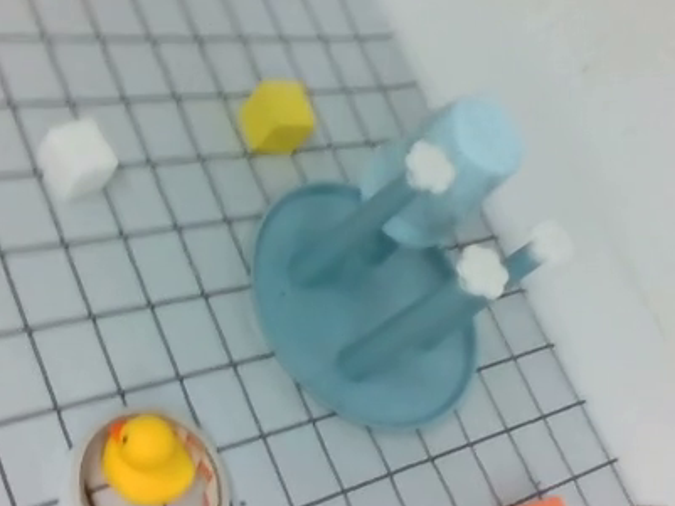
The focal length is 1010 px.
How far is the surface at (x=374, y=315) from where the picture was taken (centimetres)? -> 70.7 cm.
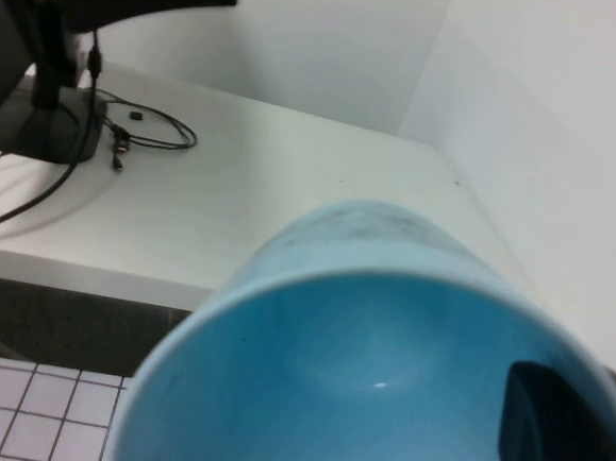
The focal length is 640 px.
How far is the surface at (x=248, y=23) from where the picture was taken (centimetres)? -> 106.3 cm.
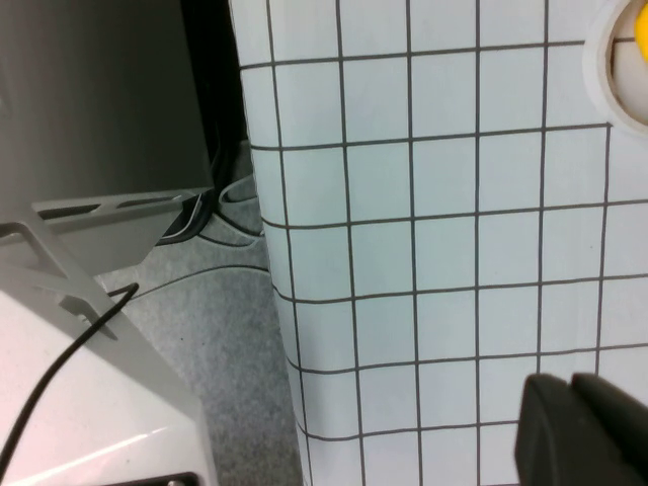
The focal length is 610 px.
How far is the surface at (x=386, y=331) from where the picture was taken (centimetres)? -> 40.3 cm.
